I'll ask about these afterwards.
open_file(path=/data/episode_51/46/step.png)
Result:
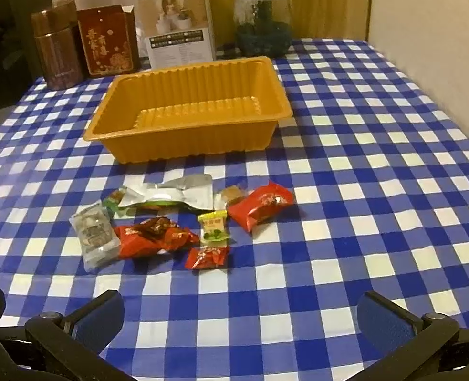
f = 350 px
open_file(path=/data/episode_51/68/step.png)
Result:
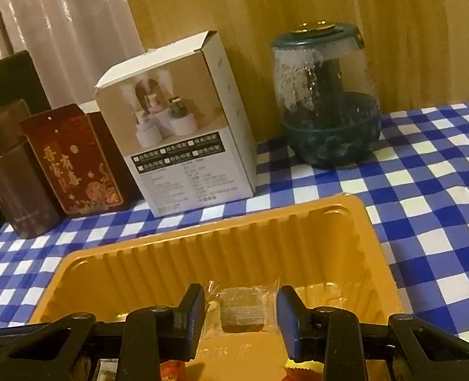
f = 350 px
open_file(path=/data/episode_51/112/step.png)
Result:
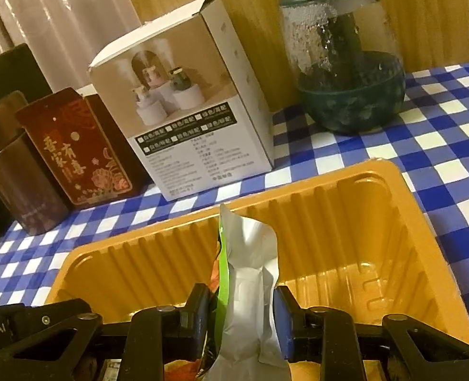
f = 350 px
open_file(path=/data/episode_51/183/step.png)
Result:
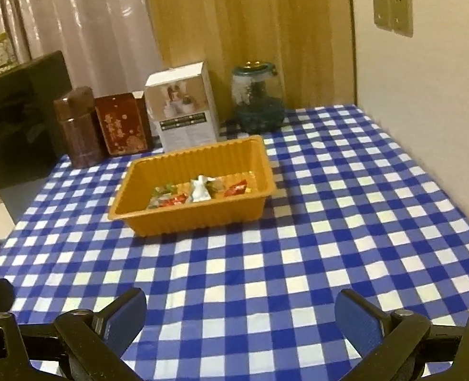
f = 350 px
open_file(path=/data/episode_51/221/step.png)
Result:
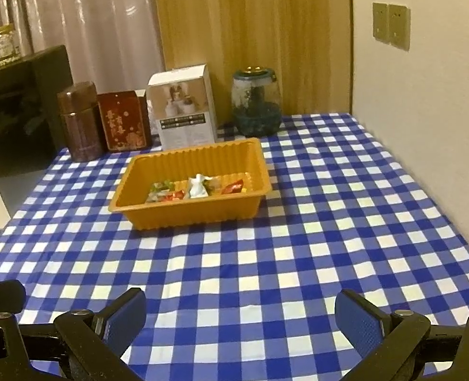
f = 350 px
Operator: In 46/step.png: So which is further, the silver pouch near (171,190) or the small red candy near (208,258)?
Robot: The silver pouch
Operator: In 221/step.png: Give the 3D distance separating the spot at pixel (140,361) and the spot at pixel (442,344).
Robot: Approx. 38.8 cm
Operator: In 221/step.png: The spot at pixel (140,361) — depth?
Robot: Approx. 38.4 cm
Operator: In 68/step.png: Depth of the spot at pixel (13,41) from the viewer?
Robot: Approx. 120.6 cm
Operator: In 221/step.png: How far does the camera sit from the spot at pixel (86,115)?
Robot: Approx. 84.8 cm
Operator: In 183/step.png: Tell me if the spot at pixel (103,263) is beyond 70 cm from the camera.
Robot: No
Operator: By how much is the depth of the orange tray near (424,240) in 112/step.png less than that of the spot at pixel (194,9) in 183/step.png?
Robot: 65.1 cm
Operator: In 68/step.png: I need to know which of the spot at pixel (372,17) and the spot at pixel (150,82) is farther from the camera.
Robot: The spot at pixel (372,17)
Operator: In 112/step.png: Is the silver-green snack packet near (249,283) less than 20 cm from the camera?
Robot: Yes
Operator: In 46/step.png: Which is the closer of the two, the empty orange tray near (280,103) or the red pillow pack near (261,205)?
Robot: The red pillow pack
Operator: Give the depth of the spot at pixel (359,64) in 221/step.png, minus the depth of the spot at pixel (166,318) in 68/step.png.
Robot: 78.9 cm
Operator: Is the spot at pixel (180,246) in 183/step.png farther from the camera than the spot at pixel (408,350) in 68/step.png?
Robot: Yes
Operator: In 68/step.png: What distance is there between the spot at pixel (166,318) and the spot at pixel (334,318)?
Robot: Approx. 4.7 cm
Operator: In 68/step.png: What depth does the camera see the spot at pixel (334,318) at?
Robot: Approx. 8.8 cm
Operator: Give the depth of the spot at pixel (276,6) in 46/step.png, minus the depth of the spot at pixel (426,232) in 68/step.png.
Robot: 37.6 cm
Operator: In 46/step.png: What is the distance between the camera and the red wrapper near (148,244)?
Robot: Approx. 34.9 cm
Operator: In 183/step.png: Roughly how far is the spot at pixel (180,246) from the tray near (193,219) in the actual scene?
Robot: Approx. 4.9 cm
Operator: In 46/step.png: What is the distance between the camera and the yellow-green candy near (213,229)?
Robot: Approx. 37.2 cm
